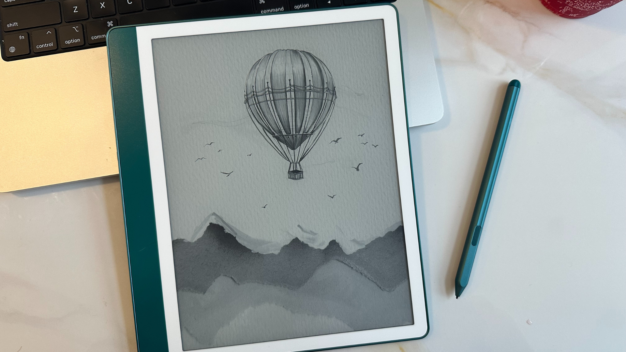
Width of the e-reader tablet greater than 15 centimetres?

yes

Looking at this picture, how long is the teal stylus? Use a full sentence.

The object referred to as the teal stylus is roughly 16.2 centimetres long.

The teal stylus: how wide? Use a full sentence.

The real width of the teal stylus is roughly 0.8 centimetres.

